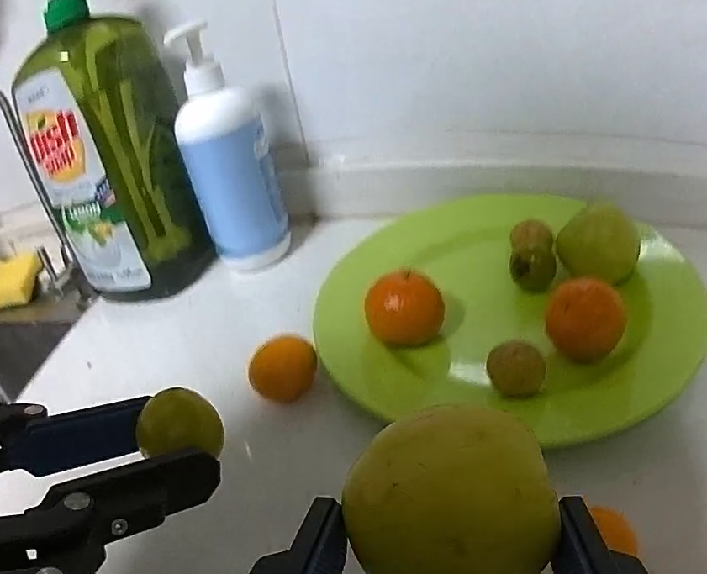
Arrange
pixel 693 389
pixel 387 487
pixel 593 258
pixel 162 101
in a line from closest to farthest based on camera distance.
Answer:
pixel 387 487 → pixel 693 389 → pixel 593 258 → pixel 162 101

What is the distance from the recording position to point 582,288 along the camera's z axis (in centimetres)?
22.7

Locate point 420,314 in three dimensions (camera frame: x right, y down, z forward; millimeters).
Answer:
(33, 14, 256)

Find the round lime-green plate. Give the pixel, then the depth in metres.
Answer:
(680,329), 0.223 metres

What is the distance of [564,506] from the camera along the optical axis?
100 mm

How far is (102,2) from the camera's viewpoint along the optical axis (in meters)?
0.375

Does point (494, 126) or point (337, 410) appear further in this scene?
point (494, 126)

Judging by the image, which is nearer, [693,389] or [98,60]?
[693,389]

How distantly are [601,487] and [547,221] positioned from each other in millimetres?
198

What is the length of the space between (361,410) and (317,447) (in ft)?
0.096

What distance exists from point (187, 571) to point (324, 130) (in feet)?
1.064

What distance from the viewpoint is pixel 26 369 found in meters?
0.539

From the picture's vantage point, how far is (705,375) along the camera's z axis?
0.217m

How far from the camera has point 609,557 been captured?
0.254 feet

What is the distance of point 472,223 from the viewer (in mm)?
348

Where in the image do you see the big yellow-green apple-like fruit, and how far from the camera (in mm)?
(451,508), 91 mm

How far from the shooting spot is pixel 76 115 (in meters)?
0.300

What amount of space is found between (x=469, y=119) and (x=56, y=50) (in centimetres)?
29.8

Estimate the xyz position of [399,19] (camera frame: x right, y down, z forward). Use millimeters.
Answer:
(24, -189, 331)
